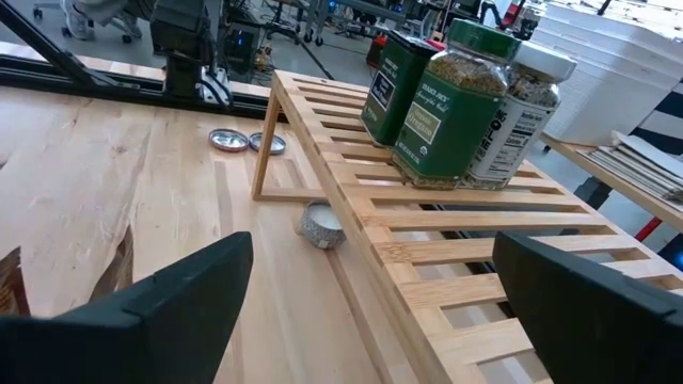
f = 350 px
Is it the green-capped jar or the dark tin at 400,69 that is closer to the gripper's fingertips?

green-capped jar

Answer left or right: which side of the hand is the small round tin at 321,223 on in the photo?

left

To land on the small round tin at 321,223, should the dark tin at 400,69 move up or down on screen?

down

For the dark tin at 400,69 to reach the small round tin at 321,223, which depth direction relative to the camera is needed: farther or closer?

farther

